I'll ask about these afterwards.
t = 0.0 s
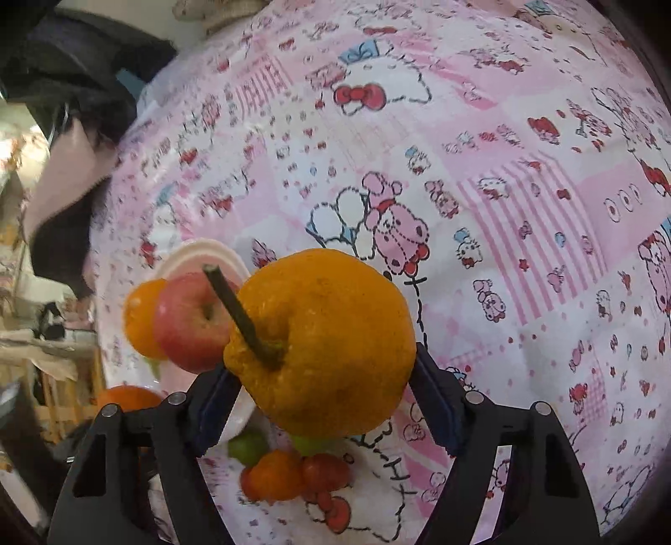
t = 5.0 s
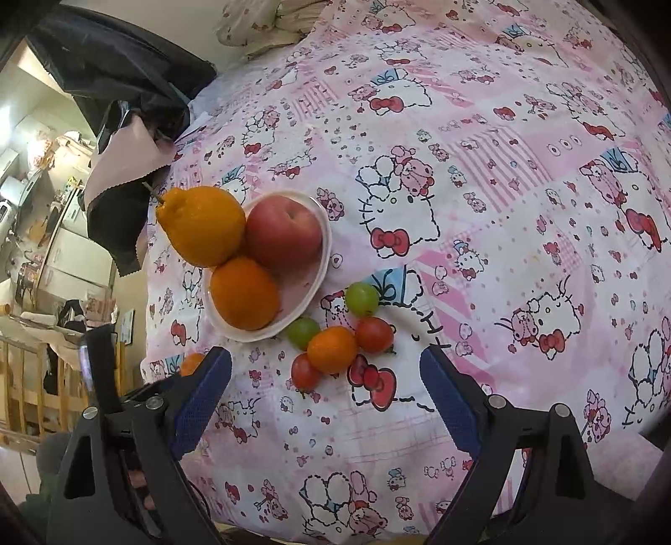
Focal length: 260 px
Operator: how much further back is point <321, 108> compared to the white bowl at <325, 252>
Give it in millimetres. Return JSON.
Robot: {"result_mm": 117}
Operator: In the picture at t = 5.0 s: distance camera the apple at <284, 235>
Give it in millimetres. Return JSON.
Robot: {"result_mm": 245}
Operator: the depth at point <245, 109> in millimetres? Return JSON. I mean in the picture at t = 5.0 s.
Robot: {"result_mm": 528}
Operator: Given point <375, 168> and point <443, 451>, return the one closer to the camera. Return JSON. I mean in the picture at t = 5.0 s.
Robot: {"result": "point <443, 451>"}
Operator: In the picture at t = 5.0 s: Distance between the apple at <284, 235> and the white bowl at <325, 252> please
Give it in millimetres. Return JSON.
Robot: {"result_mm": 47}
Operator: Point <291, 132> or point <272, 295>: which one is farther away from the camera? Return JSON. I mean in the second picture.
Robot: {"result": "point <291, 132>"}
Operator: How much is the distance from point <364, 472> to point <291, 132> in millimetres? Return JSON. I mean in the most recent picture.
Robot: {"result_mm": 493}
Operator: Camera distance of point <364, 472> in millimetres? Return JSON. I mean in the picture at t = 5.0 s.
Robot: {"result_mm": 177}
